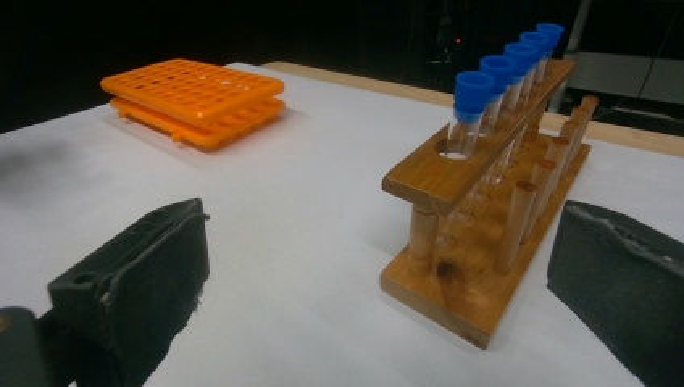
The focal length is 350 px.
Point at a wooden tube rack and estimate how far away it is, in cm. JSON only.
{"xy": [441, 278], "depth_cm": 20.4}
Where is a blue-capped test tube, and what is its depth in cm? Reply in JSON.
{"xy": [473, 86], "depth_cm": 15.1}
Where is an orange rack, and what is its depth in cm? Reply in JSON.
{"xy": [207, 102], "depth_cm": 37.8}
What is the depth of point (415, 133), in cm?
39.0
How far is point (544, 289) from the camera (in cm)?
21.0
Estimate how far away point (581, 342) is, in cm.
18.1
